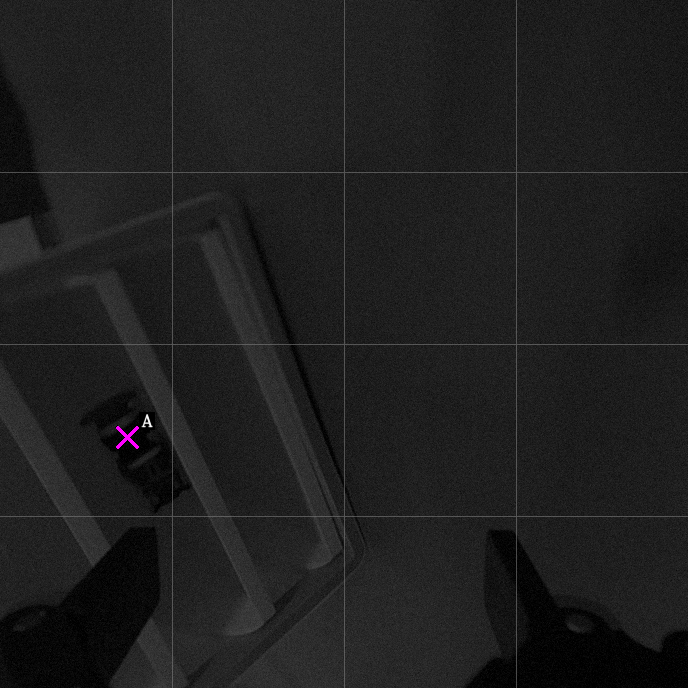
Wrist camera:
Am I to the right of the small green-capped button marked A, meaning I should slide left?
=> Yes
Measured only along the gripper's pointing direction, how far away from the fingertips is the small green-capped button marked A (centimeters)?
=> 20.5 cm
